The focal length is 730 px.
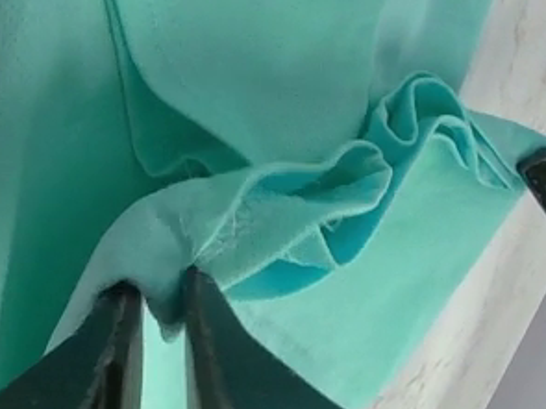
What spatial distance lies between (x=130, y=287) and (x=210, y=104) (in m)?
0.071

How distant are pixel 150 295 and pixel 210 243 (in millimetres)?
24

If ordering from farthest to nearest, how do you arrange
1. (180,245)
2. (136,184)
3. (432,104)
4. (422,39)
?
(422,39), (432,104), (136,184), (180,245)

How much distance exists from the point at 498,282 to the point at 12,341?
1.492ft

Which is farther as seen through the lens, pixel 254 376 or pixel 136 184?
pixel 136 184

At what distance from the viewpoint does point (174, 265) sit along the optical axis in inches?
5.63

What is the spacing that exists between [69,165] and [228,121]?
0.153 feet

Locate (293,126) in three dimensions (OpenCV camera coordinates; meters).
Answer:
(0.005, -0.023, 0.216)

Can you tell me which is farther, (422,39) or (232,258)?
(422,39)

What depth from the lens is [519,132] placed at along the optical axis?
0.272 m

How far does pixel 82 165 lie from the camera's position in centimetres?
17.4

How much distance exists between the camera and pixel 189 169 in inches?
7.72

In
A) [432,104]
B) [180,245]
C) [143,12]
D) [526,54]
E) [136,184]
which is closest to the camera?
[180,245]

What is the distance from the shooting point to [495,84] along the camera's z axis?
374mm

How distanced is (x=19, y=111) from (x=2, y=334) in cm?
6.3

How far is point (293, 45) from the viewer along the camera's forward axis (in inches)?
8.28

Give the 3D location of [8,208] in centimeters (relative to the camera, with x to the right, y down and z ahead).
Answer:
(-6.1, 0.1, 16.2)

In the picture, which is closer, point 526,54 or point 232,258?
point 232,258

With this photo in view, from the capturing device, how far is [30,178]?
0.162 metres

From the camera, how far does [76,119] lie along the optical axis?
0.166 metres

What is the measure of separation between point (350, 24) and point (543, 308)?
64.7 centimetres

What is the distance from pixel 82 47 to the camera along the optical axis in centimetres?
15.7

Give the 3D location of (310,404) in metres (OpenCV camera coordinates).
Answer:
(0.004, 0.022, 0.083)
